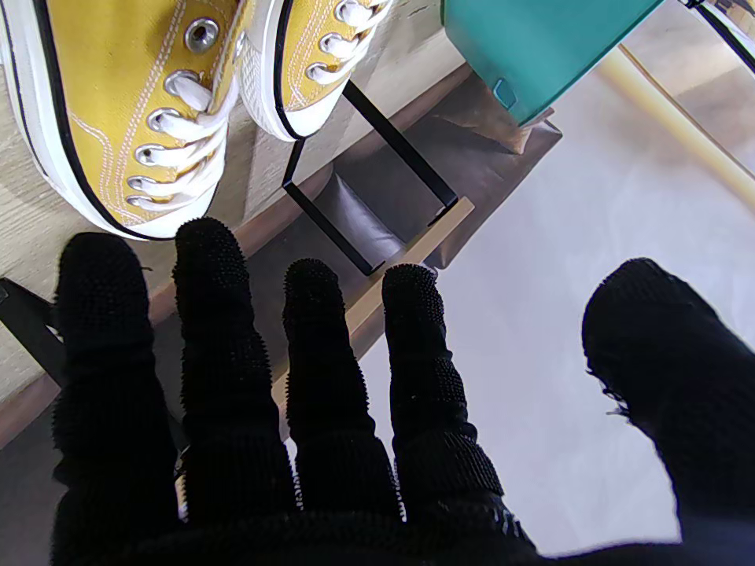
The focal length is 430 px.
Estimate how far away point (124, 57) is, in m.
0.124
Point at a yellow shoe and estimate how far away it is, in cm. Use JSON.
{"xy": [119, 64], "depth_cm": 12.5}
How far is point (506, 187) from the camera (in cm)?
65.0
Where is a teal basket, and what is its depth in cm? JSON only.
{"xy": [531, 44], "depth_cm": 37.6}
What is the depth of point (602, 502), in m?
0.503
